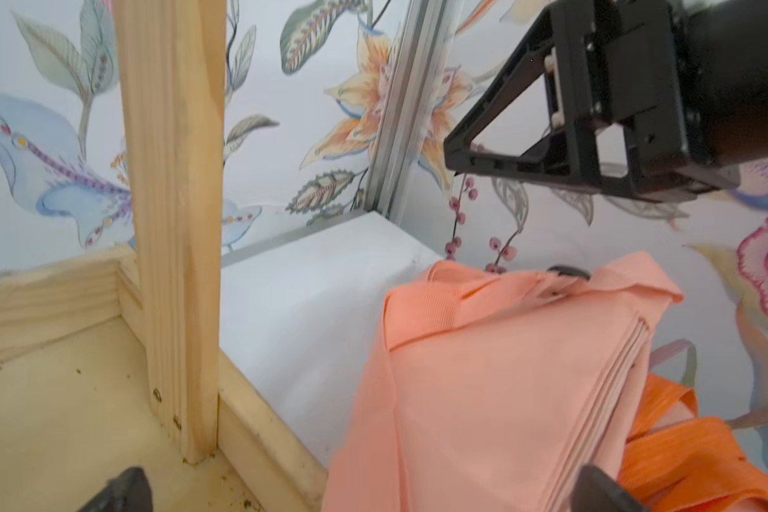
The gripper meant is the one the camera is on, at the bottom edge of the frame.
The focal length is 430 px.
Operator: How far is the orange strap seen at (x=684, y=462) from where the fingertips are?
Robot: 9 inches
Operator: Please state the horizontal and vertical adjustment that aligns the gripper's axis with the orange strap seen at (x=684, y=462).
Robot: right 7 inches, down 4 inches
